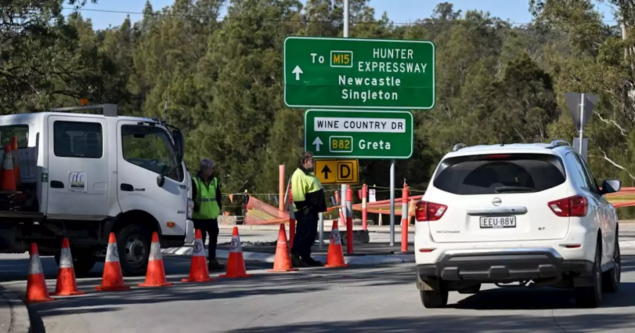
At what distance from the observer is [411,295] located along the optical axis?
1350 centimetres

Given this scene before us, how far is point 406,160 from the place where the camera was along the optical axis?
51.2 metres

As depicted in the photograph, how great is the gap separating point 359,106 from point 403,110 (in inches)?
41.5

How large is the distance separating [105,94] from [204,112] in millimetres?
21140

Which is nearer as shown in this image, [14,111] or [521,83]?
[14,111]

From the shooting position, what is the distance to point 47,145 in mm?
16203

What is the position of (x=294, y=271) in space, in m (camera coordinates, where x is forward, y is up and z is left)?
(17.64, -1.65, 0.35)

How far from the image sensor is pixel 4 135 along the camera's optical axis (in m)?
16.7

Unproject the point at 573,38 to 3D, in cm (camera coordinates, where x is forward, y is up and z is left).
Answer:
(4828, 550, -1098)

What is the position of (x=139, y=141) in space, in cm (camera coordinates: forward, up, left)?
(1723, 38, 273)

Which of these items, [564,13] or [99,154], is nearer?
[99,154]

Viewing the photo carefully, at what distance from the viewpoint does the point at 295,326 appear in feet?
35.4

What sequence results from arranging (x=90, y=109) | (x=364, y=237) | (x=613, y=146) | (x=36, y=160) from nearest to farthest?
1. (x=36, y=160)
2. (x=90, y=109)
3. (x=364, y=237)
4. (x=613, y=146)

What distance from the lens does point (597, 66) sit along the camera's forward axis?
45906mm

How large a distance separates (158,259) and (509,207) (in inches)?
234

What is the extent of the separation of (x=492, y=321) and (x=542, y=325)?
60 centimetres

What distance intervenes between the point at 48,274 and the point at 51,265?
2.22 m

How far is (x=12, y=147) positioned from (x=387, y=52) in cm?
871

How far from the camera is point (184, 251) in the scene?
23.1 metres

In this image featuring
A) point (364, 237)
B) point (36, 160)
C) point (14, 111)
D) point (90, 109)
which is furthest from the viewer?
point (14, 111)

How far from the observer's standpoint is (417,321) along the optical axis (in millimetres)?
10914

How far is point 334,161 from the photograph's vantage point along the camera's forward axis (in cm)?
2105

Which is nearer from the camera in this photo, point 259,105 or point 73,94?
point 73,94
